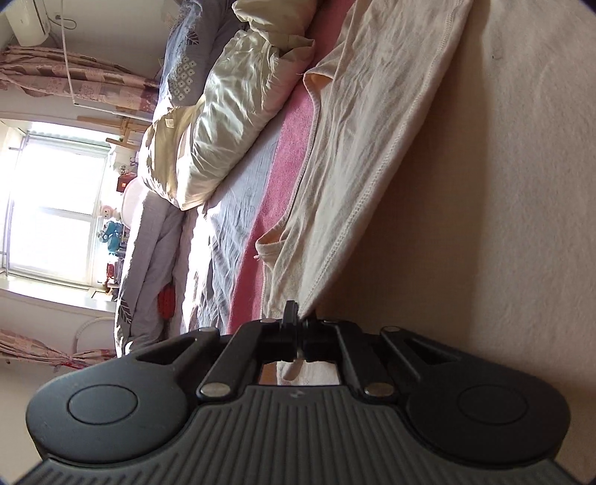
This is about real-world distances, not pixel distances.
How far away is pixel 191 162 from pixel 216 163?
0.062 m

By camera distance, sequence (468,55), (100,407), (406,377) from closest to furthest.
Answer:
1. (100,407)
2. (406,377)
3. (468,55)

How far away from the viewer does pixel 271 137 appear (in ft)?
1.009

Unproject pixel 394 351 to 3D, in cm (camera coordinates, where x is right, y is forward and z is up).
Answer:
(2.9, 7.8, -3.4)

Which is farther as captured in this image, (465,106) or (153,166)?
(153,166)

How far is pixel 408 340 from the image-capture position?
85 mm

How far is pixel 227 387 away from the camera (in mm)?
60

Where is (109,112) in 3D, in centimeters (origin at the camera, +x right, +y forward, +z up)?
(-142.0, 155.0, 98.0)

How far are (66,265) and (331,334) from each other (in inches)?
123.54

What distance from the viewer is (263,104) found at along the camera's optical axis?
0.903ft

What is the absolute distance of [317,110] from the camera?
0.212 metres

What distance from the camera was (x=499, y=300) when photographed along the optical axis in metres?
0.073

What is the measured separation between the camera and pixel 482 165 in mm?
85

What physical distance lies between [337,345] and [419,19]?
7.36 inches

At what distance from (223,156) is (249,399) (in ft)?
1.198

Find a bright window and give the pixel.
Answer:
[48,208]

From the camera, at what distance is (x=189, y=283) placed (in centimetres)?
53.0

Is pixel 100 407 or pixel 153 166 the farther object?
pixel 153 166
